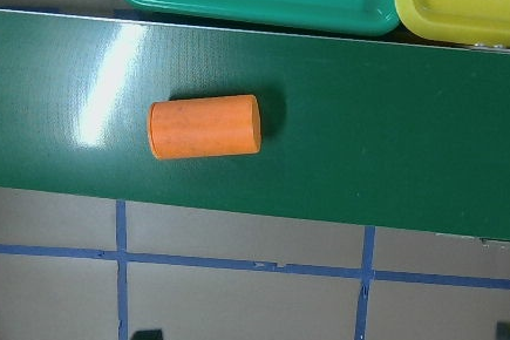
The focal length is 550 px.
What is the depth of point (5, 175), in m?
0.46
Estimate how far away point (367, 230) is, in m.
0.53
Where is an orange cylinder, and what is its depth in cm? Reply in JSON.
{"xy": [217, 124], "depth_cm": 41.2}
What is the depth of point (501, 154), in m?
0.43
